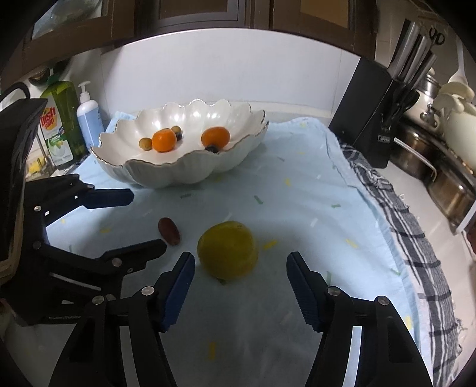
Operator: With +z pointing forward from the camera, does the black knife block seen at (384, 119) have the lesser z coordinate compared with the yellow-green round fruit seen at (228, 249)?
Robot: no
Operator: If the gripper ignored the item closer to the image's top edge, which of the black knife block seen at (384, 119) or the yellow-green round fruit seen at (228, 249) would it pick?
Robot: the yellow-green round fruit
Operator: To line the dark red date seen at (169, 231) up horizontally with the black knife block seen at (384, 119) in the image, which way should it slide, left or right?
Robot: right
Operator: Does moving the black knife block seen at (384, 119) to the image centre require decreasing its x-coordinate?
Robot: yes
